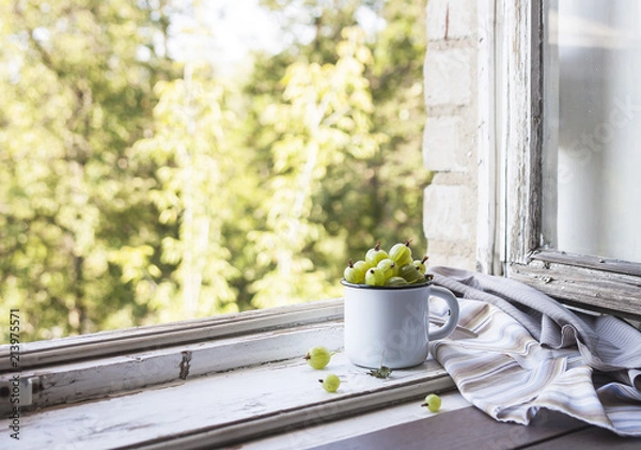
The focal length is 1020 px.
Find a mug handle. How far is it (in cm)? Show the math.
Location: (452, 312)
Opposite edges: (444, 337), (446, 289)
Size in pixels = √((446 − 444)² + (337 − 289)²) = 48 px
Actual size ≈ 4.9 cm
Distance from the camera = focal length × actual size / size in pixels = 1020 × 4.9 / 48 = 104.1 cm
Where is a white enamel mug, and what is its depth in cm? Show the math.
Location: (393, 324)
Opposite edges: (345, 332), (458, 311)
Size in pixels = √((458 − 345)² + (332 − 311)²) = 115 px
Actual size ≈ 11.5 cm
Distance from the camera = focal length × actual size / size in pixels = 1020 × 11.5 / 115 = 102.0 cm
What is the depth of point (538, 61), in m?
1.133
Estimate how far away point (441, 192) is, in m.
1.288
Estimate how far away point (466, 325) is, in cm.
109.8
